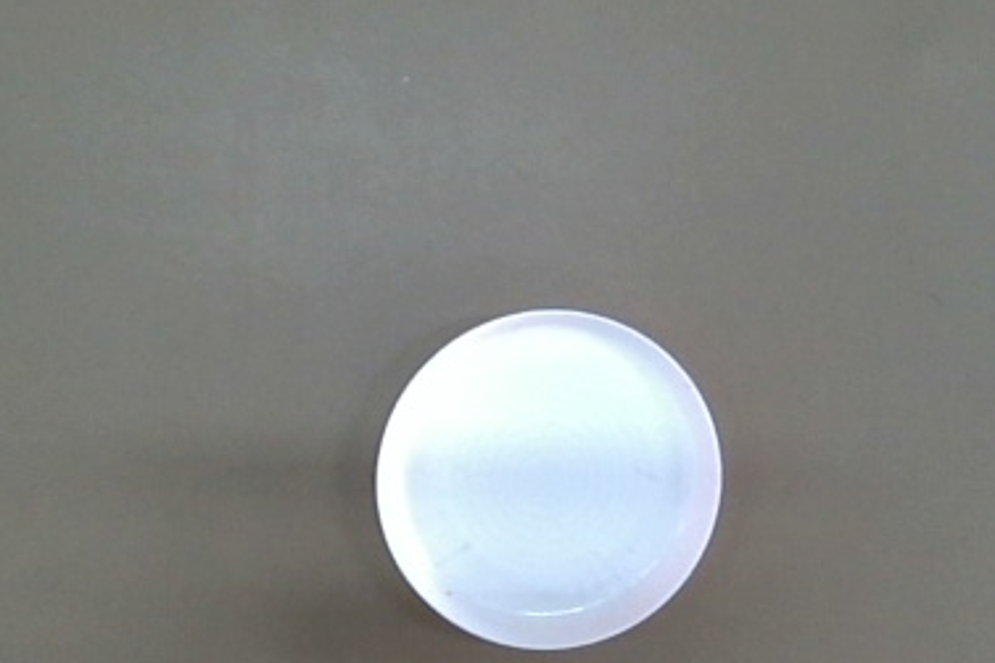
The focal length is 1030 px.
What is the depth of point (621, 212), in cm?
53.8
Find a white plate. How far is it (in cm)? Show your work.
Pixel: (547, 487)
Edges: (378, 480), (721, 480)
Apparent span = 721 - 378 = 343 px
Physical span ~ 18.4 cm
Distance from the camera = focal length * physical span / apparent span = 1030 * 18.4 / 343 = 55.3 cm
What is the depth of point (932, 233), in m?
0.546
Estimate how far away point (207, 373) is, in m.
0.546
